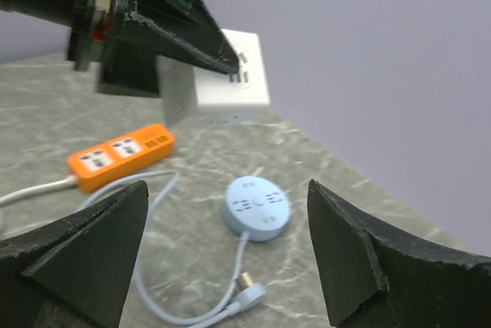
Query: How far apart are the fingertips and the white square plug @ column 200, row 98?
Result: 8 centimeters
